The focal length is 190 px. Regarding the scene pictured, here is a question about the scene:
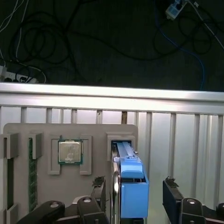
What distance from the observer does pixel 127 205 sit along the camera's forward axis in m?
0.136

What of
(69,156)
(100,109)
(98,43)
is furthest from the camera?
(98,43)

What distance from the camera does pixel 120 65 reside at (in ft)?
3.577

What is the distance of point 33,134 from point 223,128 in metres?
0.296

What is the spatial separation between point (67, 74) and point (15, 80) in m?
0.307

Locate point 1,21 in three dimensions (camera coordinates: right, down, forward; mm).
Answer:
(-650, -537, 1107)

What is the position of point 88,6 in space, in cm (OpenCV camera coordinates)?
(-13.6, -61.1, 107.5)

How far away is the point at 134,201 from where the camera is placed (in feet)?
0.447

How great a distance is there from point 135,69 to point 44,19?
604mm

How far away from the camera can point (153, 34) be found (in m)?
1.084

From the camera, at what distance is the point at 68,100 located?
0.293 m

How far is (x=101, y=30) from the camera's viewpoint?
108.2 centimetres

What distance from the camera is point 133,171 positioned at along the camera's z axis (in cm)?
13.3

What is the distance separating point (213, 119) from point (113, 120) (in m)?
0.164

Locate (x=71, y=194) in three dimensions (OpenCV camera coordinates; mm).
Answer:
(-63, 129, 286)

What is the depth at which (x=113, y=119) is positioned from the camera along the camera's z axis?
29.3 centimetres

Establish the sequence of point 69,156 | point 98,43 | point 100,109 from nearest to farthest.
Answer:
point 69,156, point 100,109, point 98,43

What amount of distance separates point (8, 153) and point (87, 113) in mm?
125

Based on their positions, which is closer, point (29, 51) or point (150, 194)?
point (150, 194)

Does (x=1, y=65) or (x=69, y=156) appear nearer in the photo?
(x=69, y=156)

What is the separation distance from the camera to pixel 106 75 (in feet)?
3.586

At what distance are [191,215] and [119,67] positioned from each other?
1.049 m

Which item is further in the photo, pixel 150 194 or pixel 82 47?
pixel 82 47
